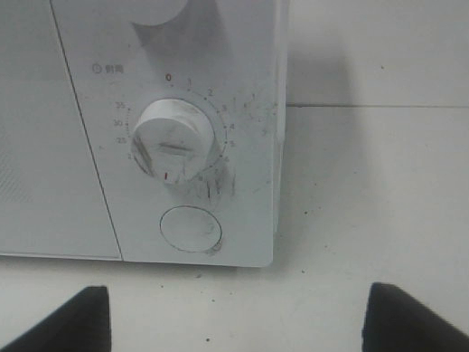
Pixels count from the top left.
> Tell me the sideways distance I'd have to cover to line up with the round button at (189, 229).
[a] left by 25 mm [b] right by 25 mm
a
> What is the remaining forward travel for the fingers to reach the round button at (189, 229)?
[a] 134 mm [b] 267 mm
a
